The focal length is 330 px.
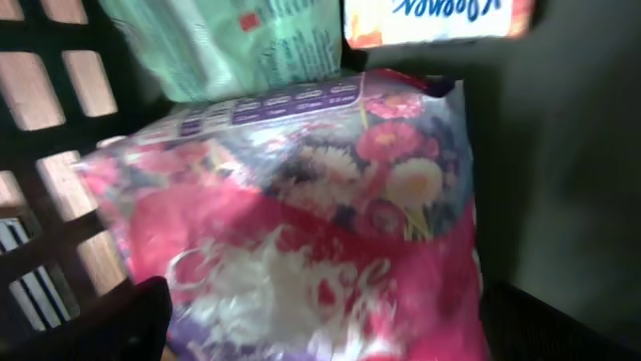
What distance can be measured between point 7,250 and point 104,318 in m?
0.067

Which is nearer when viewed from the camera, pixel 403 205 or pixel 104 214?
pixel 403 205

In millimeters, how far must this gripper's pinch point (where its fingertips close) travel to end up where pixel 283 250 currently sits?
17

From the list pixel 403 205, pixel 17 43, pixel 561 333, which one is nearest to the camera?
pixel 561 333

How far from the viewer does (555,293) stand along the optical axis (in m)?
0.144

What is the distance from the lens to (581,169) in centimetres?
12.3

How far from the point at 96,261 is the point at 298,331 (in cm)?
9.6

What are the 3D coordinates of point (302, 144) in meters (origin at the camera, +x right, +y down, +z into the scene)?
(-0.006, -0.010, 0.091)

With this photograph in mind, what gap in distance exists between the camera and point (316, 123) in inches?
3.47

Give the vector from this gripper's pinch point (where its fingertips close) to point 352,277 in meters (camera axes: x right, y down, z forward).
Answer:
(0.009, -0.007, -0.003)

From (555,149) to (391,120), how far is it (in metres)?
0.082

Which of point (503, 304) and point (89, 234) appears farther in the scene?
point (89, 234)

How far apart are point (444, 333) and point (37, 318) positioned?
138 millimetres

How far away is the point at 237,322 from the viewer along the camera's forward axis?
3.96 inches

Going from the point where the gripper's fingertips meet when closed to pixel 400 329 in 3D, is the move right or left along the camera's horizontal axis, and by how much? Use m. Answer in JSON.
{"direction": "right", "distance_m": 0.023}

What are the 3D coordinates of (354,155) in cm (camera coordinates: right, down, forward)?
(0.8, -0.7, 8.8)

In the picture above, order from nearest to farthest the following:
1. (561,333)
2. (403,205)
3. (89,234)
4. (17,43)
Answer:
(561,333)
(403,205)
(17,43)
(89,234)

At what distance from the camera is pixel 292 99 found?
92 millimetres

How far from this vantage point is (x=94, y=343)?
0.227 ft

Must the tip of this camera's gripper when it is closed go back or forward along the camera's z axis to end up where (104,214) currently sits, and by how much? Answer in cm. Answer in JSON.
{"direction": "forward", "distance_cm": 2.3}

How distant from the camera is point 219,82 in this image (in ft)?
0.355

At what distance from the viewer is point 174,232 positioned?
0.109 metres

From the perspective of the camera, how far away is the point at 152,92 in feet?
0.491

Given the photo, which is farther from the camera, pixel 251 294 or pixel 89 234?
pixel 89 234

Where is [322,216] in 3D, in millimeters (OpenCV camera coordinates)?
(0, 10, 94)
